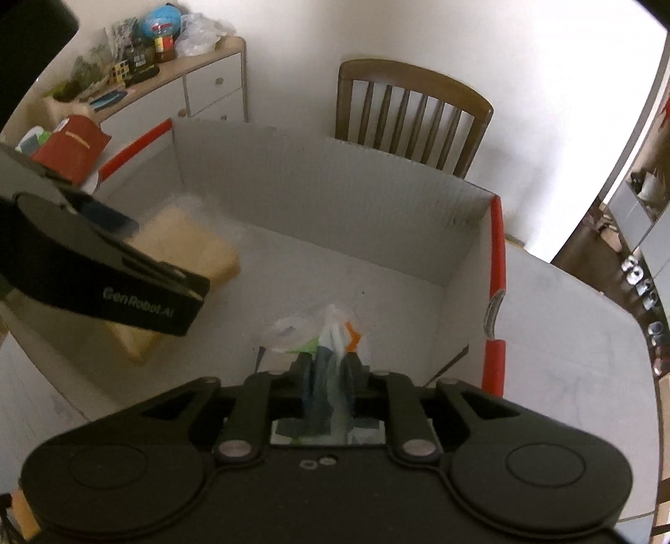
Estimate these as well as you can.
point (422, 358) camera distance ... 9 inches
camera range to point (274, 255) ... 11 inches
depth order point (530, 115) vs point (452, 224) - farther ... point (530, 115)
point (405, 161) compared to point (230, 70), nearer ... point (405, 161)
